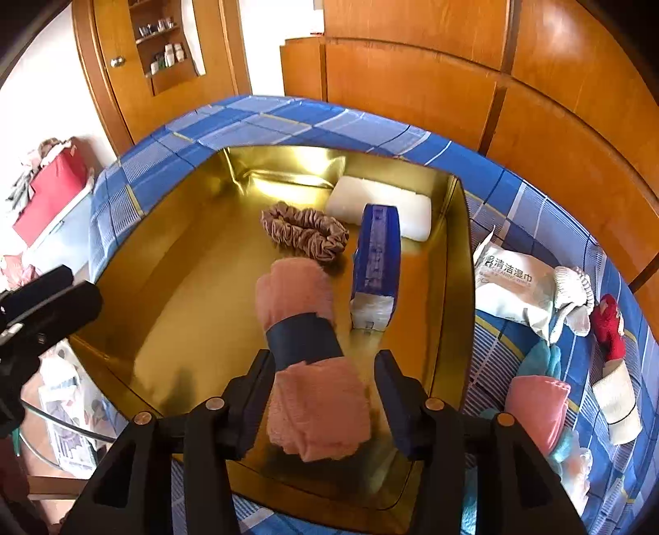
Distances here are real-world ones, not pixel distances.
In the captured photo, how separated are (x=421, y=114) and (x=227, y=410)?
1.654 feet

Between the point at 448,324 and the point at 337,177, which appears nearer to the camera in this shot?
the point at 448,324

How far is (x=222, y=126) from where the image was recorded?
424 millimetres

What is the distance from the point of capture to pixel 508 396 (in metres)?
0.131

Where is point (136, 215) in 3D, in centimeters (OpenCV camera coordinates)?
(-25.7, -10.0, 26.6)

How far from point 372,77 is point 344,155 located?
1.041ft

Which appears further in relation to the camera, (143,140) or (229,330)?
(143,140)

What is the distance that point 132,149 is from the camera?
0.454 m

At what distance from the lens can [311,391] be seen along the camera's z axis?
12.1 cm

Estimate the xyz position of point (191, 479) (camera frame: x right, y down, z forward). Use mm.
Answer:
(-33, 48, 43)

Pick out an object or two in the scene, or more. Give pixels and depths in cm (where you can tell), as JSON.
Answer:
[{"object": "gold metal tray", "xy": [173, 255], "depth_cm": 23.0}, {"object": "navy band", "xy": [304, 329]}]

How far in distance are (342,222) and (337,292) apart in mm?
74

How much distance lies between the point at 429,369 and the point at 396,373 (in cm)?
8.2

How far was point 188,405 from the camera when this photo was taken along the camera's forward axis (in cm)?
15.3

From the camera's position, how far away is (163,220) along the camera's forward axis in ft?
0.709

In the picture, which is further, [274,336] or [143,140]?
[143,140]

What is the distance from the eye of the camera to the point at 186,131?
0.441 meters

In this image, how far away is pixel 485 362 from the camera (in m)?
0.157
